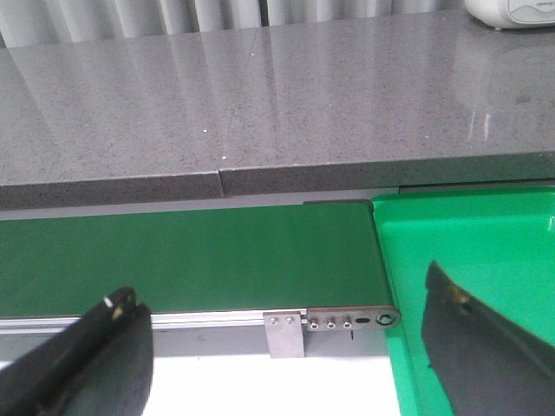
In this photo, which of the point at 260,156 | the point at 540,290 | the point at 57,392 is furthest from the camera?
the point at 260,156

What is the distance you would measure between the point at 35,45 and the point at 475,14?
1030mm

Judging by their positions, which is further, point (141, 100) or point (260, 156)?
point (141, 100)

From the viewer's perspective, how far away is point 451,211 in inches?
21.51

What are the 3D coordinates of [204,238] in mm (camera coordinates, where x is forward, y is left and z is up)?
(465, 77, -44)

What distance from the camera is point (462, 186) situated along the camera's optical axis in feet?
1.774

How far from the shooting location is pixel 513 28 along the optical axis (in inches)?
32.60

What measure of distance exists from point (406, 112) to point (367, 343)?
335 mm

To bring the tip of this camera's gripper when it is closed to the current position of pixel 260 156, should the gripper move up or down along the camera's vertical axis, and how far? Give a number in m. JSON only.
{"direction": "up", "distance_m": 0.085}

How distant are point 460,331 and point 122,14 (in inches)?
44.61

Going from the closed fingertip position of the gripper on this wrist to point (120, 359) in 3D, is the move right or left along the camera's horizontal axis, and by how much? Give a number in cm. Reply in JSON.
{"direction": "left", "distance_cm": 3.8}

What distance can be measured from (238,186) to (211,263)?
13.4cm

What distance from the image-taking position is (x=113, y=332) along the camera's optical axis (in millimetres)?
95

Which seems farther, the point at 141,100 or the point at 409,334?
the point at 141,100

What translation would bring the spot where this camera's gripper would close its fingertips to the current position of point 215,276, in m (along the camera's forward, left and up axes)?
(0.305, 0.062, -0.045)

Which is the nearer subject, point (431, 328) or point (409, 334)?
point (431, 328)

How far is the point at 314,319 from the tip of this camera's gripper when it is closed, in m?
0.276

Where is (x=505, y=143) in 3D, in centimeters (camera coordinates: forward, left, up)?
(51.4, -27.5, 6.5)

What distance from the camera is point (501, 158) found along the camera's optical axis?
0.502 metres

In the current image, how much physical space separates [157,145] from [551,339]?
51.1 cm

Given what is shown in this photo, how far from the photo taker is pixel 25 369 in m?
0.076

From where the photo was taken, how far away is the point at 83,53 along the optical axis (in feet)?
3.249

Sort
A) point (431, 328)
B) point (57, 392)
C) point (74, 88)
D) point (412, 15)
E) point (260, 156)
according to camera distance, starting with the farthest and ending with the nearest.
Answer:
1. point (412, 15)
2. point (74, 88)
3. point (260, 156)
4. point (431, 328)
5. point (57, 392)

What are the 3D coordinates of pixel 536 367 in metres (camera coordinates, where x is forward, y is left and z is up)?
(0.072, -0.044, -0.028)

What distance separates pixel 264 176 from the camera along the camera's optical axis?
531 millimetres

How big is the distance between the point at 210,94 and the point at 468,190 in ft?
1.429

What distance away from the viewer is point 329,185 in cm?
53.4
